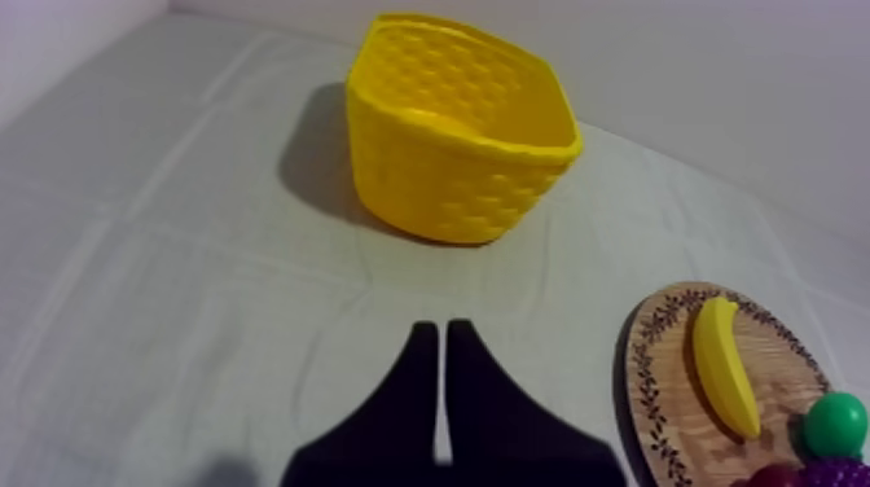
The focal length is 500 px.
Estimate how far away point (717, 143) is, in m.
0.686
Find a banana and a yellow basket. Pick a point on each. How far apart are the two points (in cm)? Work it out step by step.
Banana: pixel (725, 371), depth: about 35.9 cm
Yellow basket: pixel (453, 156), depth: about 34.5 cm
Gap across the image: about 28.5 cm
Depth gap = 35.9 - 34.5 = 1.4 cm
Straight-line distance = sqrt(gap across the image^2 + depth gap^2) = sqrt(28.5^2 + 1.4^2) = 28.5 cm
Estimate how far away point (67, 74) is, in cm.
44.7
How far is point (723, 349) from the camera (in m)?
0.369
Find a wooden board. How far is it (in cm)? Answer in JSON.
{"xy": [659, 351], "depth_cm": 39.4}
